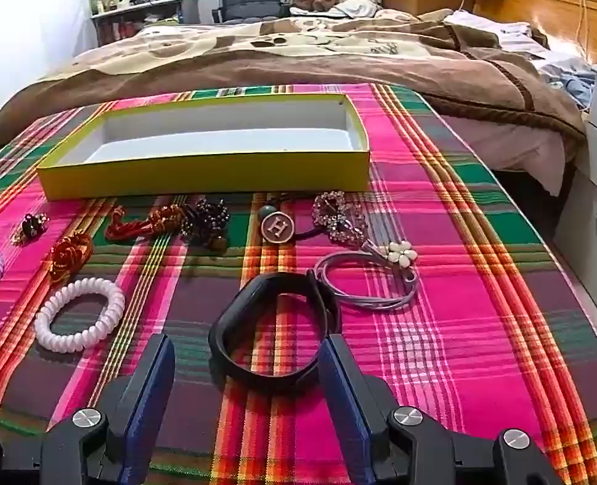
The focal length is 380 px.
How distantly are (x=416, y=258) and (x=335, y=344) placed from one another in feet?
0.436

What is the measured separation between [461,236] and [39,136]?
530 millimetres

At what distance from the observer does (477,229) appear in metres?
0.246

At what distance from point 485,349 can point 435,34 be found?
4.691 feet

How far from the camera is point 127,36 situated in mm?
2342

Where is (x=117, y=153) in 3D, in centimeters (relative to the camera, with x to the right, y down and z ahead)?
(-18.8, -9.6, 35.8)

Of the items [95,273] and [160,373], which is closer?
[160,373]

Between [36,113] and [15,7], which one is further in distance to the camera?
[15,7]

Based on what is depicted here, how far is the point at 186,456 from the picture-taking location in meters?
0.127

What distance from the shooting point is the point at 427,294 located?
0.200 metres

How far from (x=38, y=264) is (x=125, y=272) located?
7.4 cm

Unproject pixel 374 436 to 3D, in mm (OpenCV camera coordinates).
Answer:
(18, 41, 73)

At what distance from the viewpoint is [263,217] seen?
0.795ft

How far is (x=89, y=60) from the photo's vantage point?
38.62 inches

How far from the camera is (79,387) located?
0.147 meters

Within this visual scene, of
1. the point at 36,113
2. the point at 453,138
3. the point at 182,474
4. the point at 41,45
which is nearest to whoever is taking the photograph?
the point at 182,474

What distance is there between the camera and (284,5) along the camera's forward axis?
7.836ft

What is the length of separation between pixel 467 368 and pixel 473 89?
848 millimetres

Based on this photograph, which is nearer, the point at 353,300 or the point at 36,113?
the point at 353,300

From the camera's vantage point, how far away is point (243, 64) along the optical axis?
0.883 meters

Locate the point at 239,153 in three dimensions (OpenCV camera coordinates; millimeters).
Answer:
(-40, -63, 261)

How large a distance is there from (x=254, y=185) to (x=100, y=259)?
12.3 centimetres

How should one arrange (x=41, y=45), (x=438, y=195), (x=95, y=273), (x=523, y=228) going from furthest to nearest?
(x=41, y=45) → (x=438, y=195) → (x=523, y=228) → (x=95, y=273)
